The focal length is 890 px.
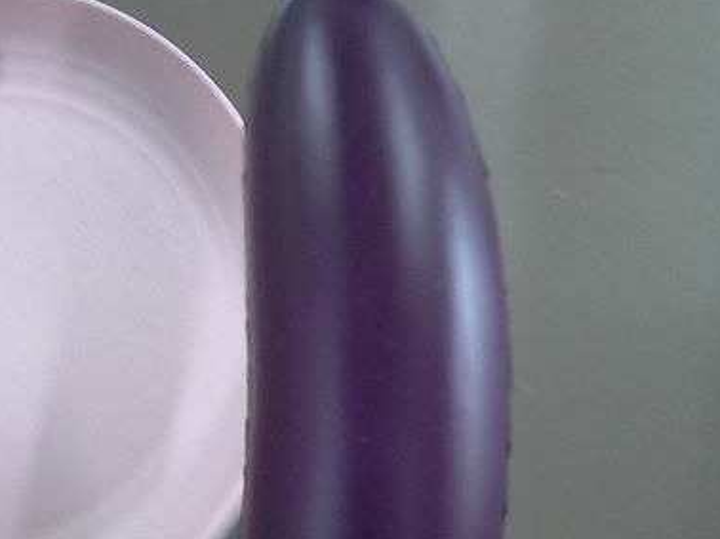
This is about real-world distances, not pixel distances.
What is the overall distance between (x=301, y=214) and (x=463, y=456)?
3.0 centimetres

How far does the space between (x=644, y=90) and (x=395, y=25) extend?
0.211 metres

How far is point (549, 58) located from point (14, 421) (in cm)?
20.6

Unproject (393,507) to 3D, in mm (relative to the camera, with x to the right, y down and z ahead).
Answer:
(3, 22, 83)

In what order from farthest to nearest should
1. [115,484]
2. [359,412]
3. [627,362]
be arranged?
[627,362] → [115,484] → [359,412]

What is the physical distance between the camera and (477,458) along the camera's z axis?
0.285 feet

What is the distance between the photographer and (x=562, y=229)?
0.941 feet

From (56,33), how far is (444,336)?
231 millimetres

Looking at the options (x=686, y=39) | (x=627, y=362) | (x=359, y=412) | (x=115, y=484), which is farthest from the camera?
(x=686, y=39)

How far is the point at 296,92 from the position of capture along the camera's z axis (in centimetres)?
10.0

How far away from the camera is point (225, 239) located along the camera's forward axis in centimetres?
27.4

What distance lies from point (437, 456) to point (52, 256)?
0.214m

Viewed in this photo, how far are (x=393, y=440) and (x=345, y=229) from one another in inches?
0.86

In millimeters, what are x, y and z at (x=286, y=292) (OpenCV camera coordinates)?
(-8, 2, 91)

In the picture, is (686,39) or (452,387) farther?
(686,39)

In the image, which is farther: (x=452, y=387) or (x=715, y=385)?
(x=715, y=385)

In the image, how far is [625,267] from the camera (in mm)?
286

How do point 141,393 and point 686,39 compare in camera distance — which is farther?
point 686,39

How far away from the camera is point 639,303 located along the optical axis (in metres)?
0.284

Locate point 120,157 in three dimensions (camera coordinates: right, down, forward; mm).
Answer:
(-75, -36, 275)

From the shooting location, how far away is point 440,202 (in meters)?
0.094

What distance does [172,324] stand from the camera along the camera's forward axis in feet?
0.880

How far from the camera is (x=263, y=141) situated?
3.95 inches
